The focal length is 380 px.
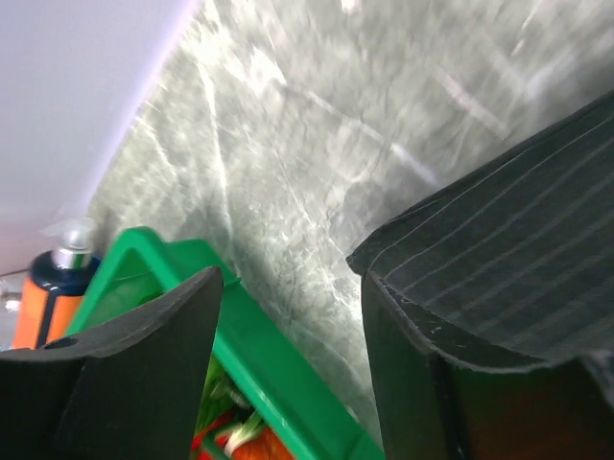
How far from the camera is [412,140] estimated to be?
0.201 m

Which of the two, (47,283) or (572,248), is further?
(47,283)

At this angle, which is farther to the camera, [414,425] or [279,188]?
[279,188]

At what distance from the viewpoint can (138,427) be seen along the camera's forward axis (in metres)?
0.078

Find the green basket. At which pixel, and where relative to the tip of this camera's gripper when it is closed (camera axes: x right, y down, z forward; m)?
(269, 356), offset (-0.016, 0.056, 0.074)

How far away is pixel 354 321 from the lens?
0.761 feet

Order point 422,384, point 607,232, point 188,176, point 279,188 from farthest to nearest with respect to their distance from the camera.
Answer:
point 188,176 > point 279,188 > point 607,232 > point 422,384

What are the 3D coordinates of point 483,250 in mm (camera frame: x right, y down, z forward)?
(90, 9, 189)

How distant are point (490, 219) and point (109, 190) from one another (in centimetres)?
29.2

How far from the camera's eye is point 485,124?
0.603 feet

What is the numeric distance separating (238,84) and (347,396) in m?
0.215

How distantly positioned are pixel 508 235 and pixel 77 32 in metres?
0.270

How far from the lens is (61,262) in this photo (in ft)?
0.992

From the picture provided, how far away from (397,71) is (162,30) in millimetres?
171

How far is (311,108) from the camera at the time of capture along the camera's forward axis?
22.5 cm

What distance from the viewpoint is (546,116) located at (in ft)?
0.565

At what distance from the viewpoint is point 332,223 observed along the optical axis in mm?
229

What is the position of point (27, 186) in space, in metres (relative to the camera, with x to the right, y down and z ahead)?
(-0.215, -0.036, 0.287)
